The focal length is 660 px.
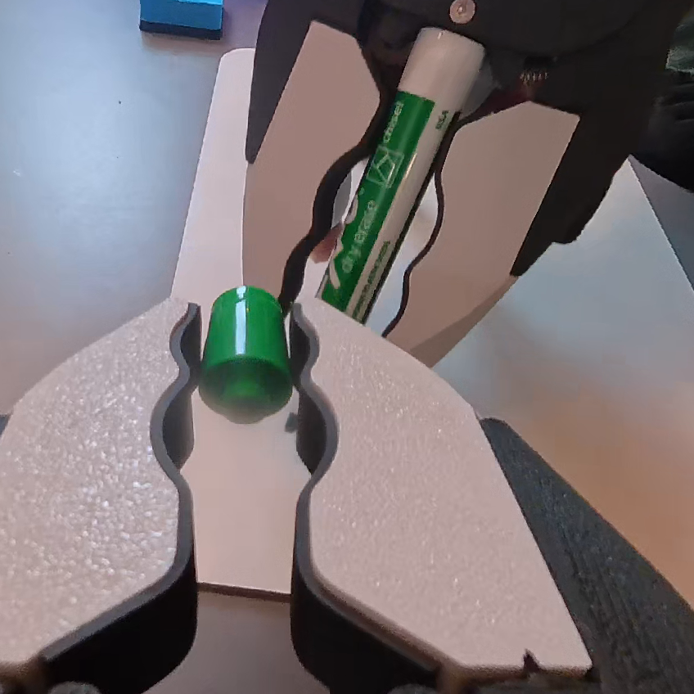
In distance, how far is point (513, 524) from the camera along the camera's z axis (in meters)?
0.08

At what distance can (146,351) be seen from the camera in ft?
0.34

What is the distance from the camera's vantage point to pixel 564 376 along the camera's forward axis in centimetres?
27.2

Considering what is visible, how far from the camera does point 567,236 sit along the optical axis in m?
0.18

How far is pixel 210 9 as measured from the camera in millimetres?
377

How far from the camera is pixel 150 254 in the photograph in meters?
0.26

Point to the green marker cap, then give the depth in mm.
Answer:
(244, 353), 120 mm

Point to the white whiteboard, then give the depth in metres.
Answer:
(652, 460), 0.255 metres

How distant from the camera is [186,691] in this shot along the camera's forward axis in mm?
165

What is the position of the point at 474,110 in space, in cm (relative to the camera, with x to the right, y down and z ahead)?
(3.3, -6.5, 19.1)

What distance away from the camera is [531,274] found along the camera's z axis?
308mm
